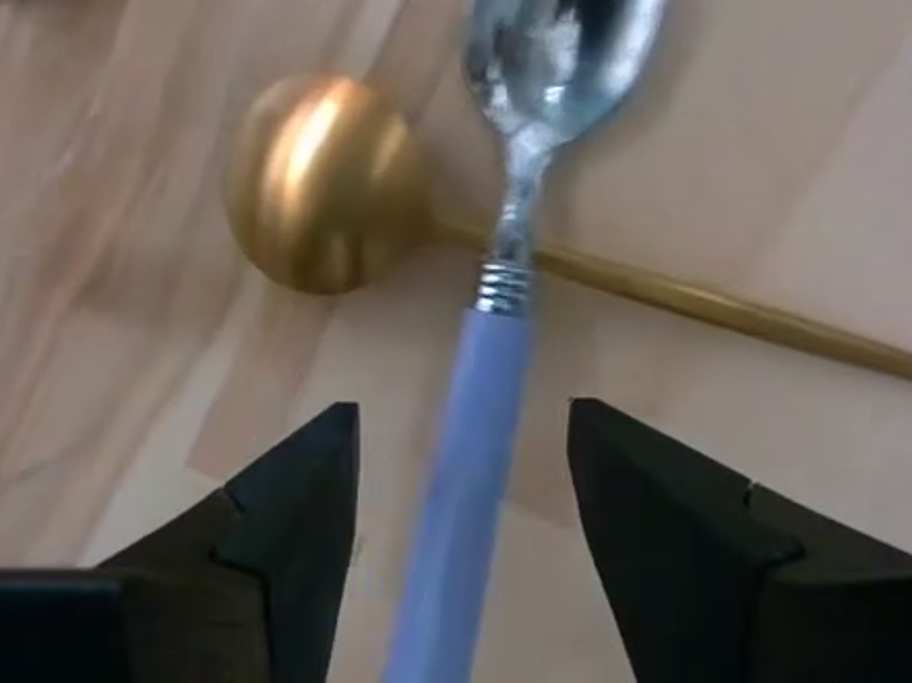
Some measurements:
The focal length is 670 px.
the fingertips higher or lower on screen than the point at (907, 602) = higher
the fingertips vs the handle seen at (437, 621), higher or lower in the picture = higher
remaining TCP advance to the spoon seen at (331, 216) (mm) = 19
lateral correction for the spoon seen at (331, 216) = left
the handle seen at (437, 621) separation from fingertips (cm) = 3.8
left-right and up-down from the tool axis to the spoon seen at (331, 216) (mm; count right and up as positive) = (-24, 32)
